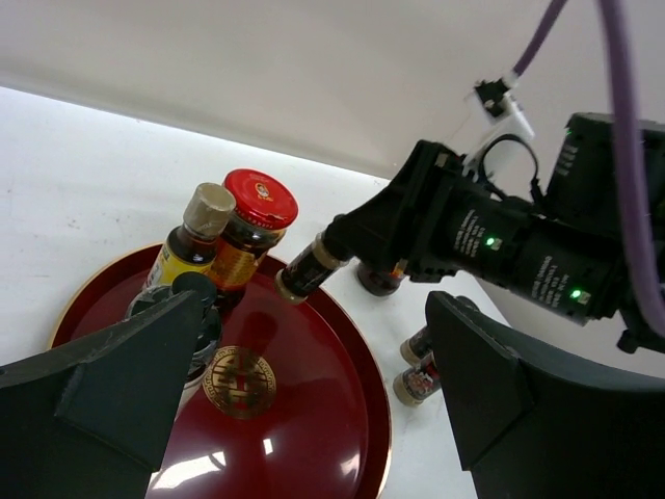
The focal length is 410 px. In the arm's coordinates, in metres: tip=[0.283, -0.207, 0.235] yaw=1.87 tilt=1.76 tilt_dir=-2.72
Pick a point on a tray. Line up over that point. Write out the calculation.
Tray: pixel (343, 415)
Going straight down, the gripper lands: below the image
Gap right in the image ≈ 0.157 m
Gap up in the image ≈ 0.111 m
Image right, in the arm's axes = (cos(yaw), sin(yaw)) = (cos(1.87), sin(1.87)) = (-0.295, 0.956)
Image up, in the arm's axes = (-sin(yaw), cos(yaw)) = (-0.956, -0.295)
Move = gap right × image right + gap up × image up = 0.157 × (-0.295, 0.956) + 0.111 × (-0.956, -0.295) = (-0.152, 0.117) m
Target = tip + move = (0.283, -0.207) + (-0.152, 0.117) = (0.131, -0.090) m
Distance to move = √((-0.152)² + 0.117²) = 0.192 m
Lined up before moving (within 0.02 m)? 0.192 ≥ 0.02, so no
